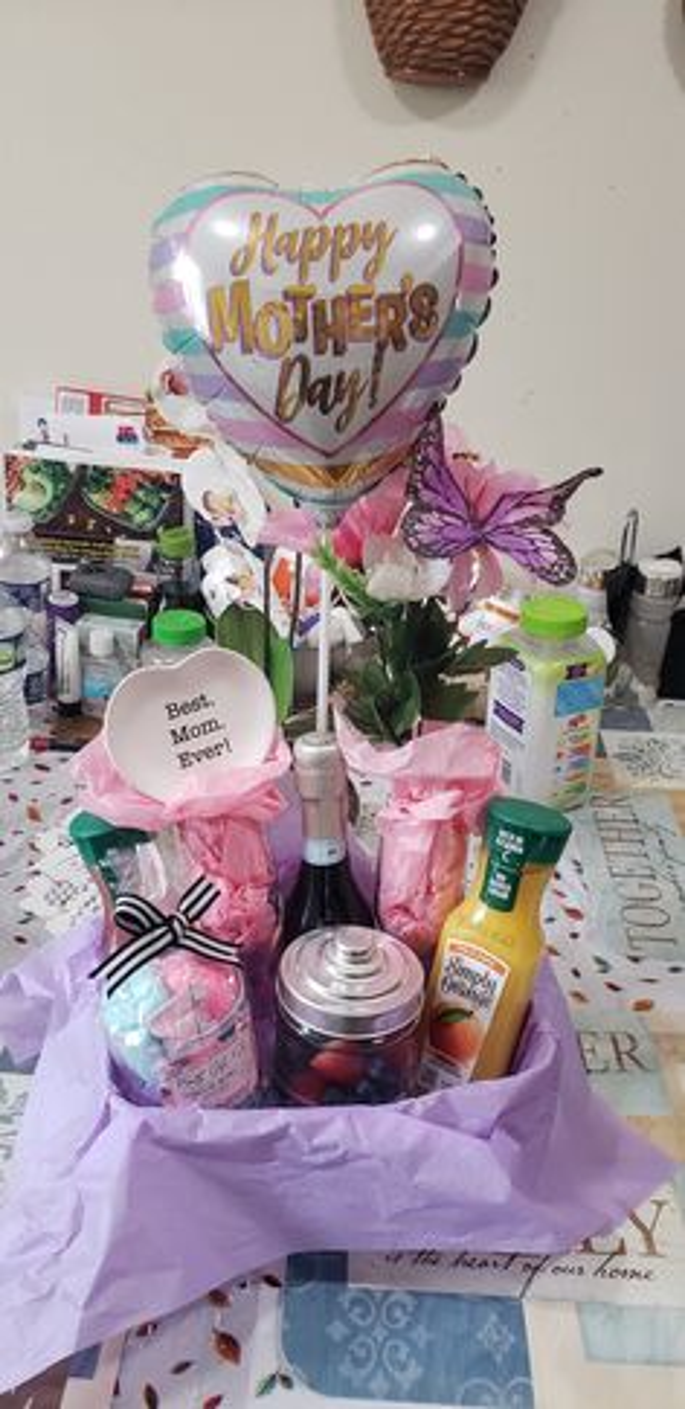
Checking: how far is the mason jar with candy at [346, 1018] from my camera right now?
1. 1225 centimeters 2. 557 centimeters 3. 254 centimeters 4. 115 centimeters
4
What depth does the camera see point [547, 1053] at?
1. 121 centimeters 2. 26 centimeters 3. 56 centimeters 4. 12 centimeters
1
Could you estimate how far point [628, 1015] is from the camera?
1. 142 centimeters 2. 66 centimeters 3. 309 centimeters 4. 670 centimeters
1
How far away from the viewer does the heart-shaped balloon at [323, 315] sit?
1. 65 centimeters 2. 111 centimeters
2
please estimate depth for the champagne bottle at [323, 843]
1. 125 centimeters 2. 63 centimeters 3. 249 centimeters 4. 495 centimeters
1
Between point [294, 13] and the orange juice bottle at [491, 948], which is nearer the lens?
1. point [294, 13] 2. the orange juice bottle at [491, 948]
2
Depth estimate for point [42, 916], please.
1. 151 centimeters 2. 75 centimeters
1
